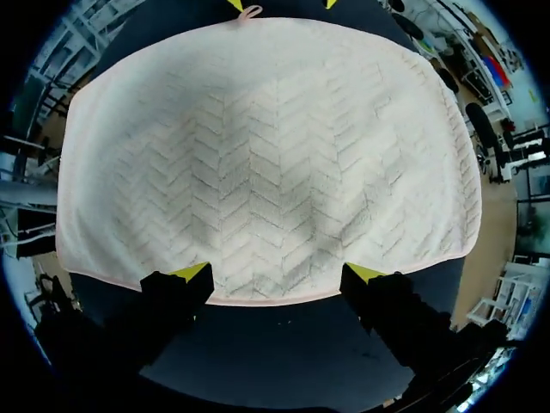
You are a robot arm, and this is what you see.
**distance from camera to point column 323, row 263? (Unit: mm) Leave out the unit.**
142

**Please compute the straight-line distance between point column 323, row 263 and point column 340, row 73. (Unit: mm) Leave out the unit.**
199

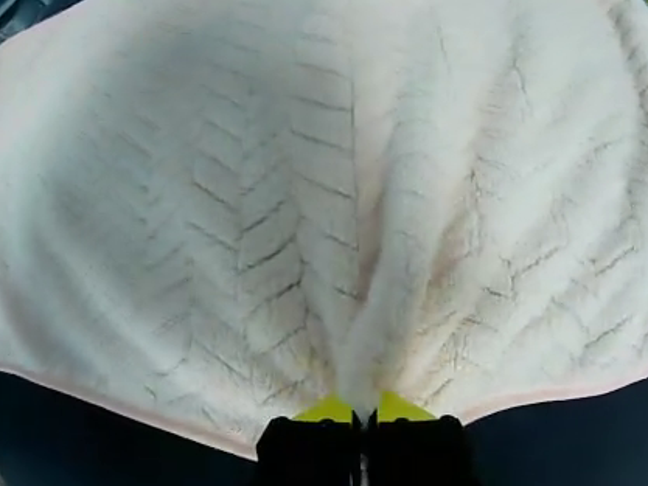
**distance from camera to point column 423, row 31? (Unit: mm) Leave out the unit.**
149

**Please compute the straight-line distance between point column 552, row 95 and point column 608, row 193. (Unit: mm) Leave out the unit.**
61

